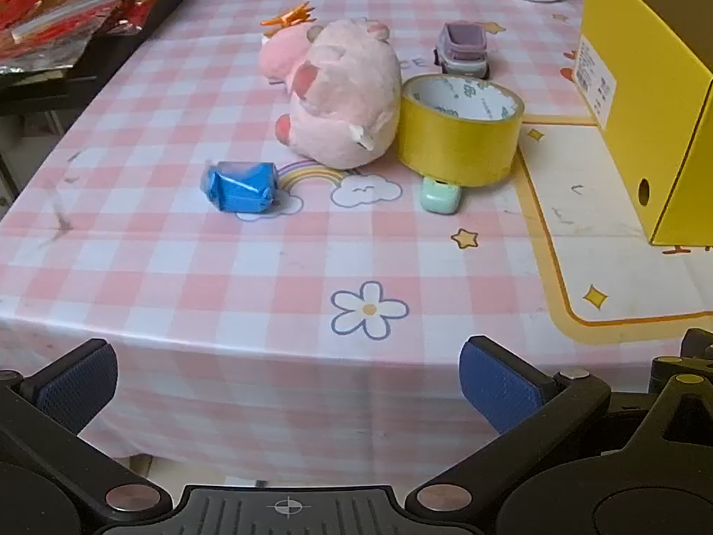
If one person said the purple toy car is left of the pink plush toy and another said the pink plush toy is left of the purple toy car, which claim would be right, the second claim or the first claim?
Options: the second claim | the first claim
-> the second claim
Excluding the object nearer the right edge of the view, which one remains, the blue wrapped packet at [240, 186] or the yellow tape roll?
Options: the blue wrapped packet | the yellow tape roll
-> the blue wrapped packet
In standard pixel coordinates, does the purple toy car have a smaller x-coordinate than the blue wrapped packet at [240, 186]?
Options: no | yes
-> no
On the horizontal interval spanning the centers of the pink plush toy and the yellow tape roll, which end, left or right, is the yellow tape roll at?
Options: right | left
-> right
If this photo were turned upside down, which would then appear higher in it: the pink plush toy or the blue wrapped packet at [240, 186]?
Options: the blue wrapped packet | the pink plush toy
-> the blue wrapped packet
